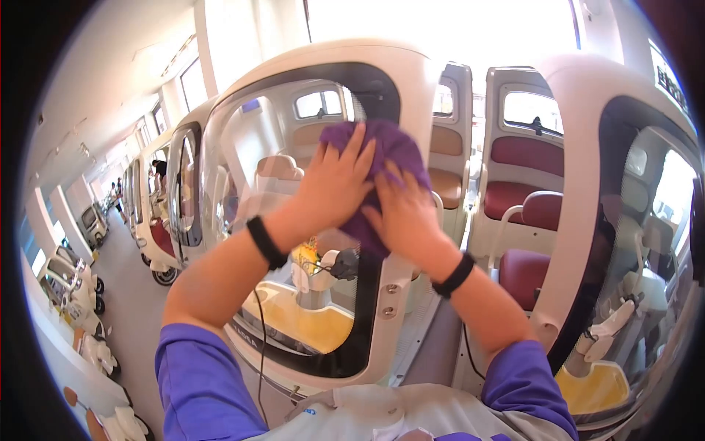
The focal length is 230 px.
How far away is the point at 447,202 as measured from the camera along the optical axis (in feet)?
4.620

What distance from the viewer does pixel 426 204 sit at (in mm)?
316

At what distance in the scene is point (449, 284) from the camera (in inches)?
11.11

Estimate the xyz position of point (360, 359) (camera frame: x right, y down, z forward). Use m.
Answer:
(-0.012, 0.303, 0.462)

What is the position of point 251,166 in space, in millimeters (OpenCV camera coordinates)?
(-1237, -678, 2164)

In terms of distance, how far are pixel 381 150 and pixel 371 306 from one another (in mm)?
277

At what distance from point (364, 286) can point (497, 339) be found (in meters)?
0.244

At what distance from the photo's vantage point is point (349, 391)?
267 mm

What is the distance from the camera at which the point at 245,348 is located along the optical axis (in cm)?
57.9

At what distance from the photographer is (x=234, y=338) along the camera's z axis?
2.040ft

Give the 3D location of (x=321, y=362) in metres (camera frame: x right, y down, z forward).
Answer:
(-0.154, 0.470, 0.689)

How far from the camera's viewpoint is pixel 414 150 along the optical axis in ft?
1.047

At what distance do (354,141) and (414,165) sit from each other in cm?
9.6

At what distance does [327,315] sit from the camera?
2.376ft

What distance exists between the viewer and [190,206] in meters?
1.048

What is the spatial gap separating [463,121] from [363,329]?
4.883 ft
